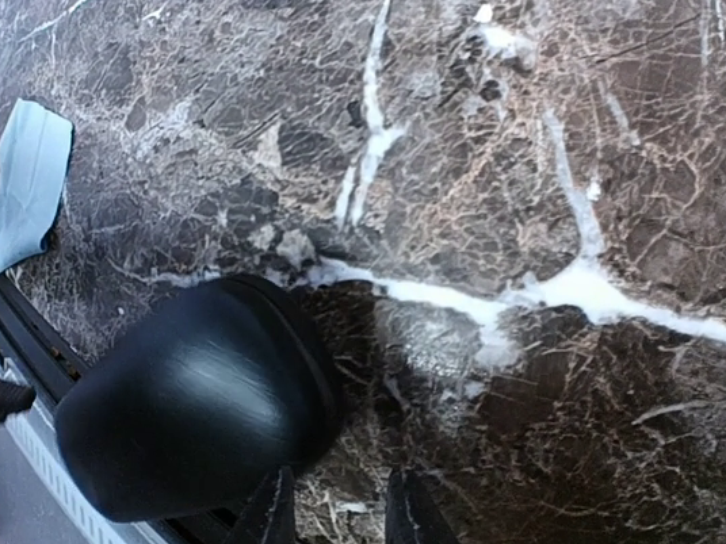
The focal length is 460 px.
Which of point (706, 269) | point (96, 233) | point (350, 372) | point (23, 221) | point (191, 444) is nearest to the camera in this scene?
point (706, 269)

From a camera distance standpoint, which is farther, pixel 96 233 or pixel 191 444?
pixel 96 233

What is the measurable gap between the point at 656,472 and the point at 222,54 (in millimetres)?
191

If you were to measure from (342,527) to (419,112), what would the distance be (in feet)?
0.423

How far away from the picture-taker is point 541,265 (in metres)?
0.106

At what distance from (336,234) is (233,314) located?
41 mm

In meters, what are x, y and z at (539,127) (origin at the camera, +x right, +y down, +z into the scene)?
(0.044, -0.035, 0.105)

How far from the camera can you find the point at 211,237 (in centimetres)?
15.9

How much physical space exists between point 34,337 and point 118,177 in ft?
0.477

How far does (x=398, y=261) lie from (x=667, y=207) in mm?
70

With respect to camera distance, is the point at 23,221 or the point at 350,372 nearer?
the point at 350,372

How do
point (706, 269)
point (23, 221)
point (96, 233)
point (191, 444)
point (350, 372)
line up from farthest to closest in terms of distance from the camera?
point (23, 221) > point (96, 233) > point (350, 372) > point (191, 444) > point (706, 269)

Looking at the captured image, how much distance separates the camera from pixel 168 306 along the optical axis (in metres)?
0.116

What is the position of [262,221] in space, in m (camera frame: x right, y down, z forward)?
(-0.033, -0.016, 0.147)

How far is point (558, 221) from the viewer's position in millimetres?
104

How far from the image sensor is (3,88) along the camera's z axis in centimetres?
29.1

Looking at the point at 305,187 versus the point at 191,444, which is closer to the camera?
the point at 191,444

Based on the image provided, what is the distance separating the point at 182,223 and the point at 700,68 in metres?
0.174

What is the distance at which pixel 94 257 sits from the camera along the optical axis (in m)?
0.201

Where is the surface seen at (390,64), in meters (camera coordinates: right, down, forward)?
(0.008, -0.059, 0.123)

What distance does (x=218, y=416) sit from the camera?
0.345 feet

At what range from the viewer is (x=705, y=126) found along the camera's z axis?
8.5cm

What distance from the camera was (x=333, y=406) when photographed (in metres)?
0.112
